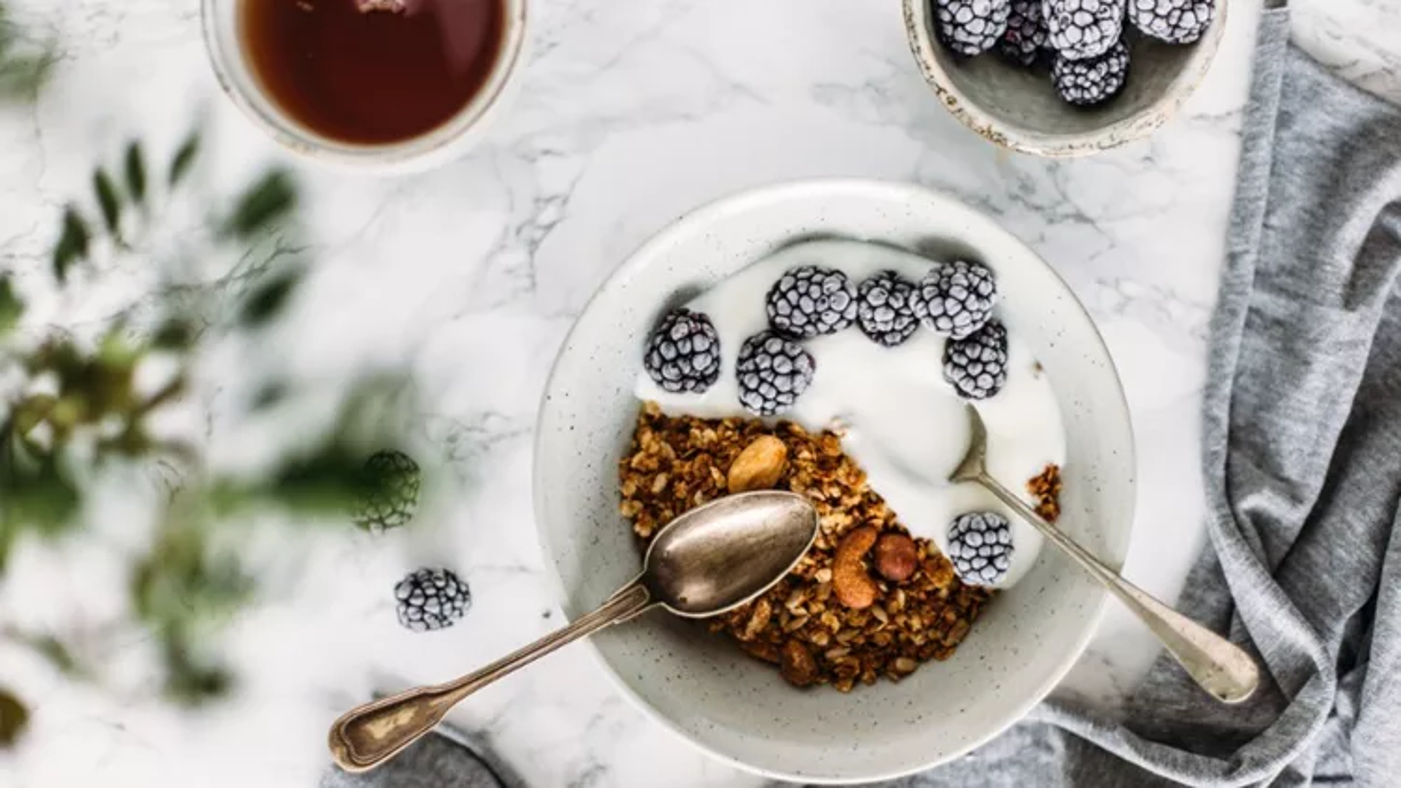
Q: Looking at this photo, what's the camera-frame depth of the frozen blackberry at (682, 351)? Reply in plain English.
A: Close to 626 mm.
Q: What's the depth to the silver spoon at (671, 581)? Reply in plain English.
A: Its depth is about 636 mm.
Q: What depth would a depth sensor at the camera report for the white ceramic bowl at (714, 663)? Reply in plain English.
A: The camera is 646 mm from the white ceramic bowl at (714, 663).
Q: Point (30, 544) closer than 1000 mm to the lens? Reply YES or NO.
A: YES
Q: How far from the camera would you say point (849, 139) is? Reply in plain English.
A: Point (849, 139) sits about 662 mm away.
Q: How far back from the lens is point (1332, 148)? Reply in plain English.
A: It's about 665 mm away.
